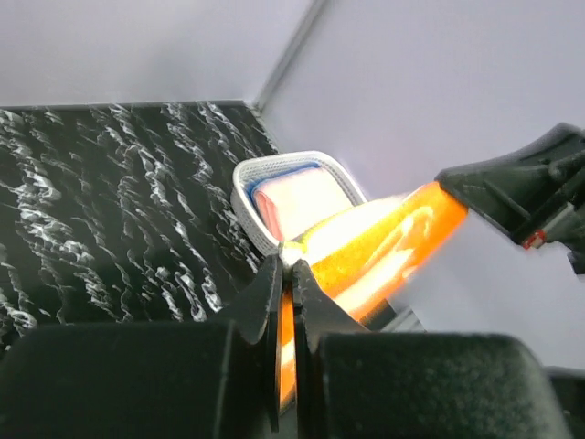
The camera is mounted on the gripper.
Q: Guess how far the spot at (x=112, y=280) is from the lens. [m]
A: It's 0.594 metres away.
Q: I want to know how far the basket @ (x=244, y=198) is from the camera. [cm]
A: 72.5 centimetres from the camera.
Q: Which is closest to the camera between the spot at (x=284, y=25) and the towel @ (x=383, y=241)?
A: That's the towel @ (x=383, y=241).
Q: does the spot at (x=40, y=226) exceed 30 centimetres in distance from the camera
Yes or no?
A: yes
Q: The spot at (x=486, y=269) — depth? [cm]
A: 78.3 centimetres from the camera.
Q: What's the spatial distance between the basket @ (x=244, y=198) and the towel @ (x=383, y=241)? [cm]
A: It comes to 50.4 centimetres.
